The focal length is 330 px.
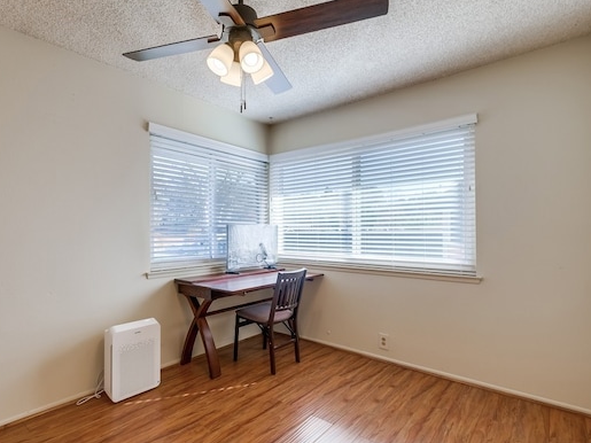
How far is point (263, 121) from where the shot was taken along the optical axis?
12.7 ft

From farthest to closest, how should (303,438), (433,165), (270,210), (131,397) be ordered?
(270,210) > (433,165) > (131,397) > (303,438)

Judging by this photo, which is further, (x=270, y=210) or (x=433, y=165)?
(x=270, y=210)

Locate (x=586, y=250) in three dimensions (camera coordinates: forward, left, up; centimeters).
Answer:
(228, -191, -20)

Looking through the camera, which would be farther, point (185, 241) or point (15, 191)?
point (185, 241)

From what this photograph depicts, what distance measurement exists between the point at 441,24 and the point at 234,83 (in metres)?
1.36

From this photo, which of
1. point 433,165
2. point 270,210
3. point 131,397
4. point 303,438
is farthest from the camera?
point 270,210

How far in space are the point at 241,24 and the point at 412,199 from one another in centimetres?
205

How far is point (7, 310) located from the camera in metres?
1.98

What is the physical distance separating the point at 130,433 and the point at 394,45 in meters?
3.04

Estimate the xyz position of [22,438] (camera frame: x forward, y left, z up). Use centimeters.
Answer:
(182, 161, -128)

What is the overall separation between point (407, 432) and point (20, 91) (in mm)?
3283

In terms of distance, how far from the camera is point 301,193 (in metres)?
3.79

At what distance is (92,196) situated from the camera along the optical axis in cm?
241

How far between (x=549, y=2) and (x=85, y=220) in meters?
3.26

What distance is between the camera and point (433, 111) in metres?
2.89

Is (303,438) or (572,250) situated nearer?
(303,438)

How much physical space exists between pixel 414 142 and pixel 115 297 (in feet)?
9.30

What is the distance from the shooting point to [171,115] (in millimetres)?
2961

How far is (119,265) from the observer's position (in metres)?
2.57

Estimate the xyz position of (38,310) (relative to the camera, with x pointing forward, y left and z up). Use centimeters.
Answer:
(210, 173, -60)

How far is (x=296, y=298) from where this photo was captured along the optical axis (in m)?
3.03

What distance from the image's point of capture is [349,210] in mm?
3403
